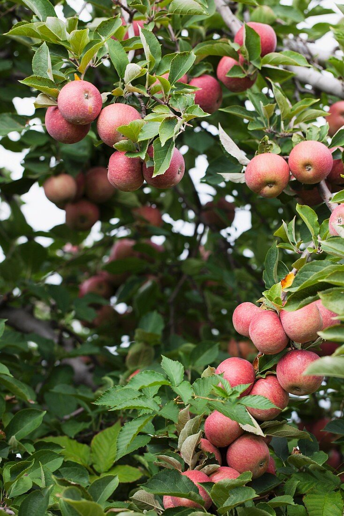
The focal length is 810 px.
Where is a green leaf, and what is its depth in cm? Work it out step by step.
Position in the image: (173, 485)
Opposite edges: (148, 480), (202, 498)
Size in pixels = √((202 - 148)² + (498 - 480)²) = 57 px
Physical size ≈ 9.0 cm
Depth = focal length · physical size / size in pixels = 810 · 9.0 / 57 = 127.9 cm
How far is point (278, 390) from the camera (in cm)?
138.8
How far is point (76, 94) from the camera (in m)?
1.44
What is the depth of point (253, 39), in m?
1.77
